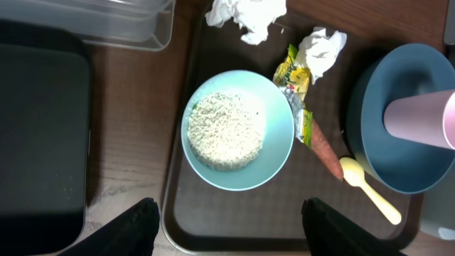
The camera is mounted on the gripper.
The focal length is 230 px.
1. Which direction in the picture, right or left, would the cup travel if it were pushed directly away from the gripper?
A) left
B) right
B)
2. Hooking the cup and towing it rightward across the picture would take it which way, away from the centre or toward the centre?
A) away from the centre
B) toward the centre
A)
